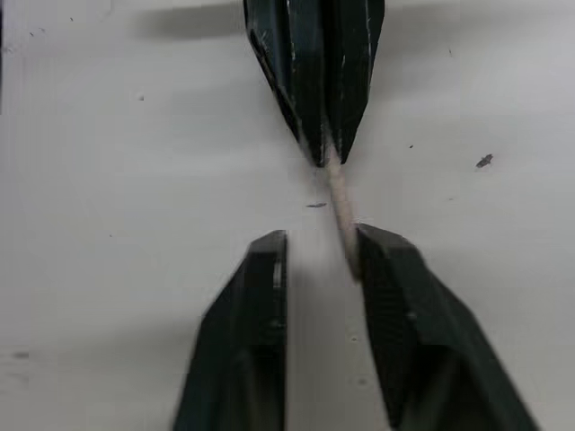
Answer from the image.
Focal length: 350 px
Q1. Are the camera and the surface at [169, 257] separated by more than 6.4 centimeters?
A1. yes

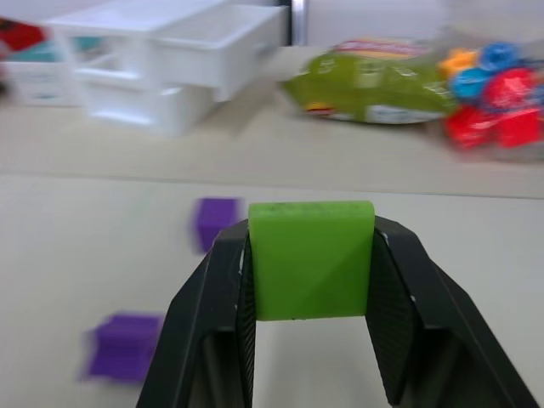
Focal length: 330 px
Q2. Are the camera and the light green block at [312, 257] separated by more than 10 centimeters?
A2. no

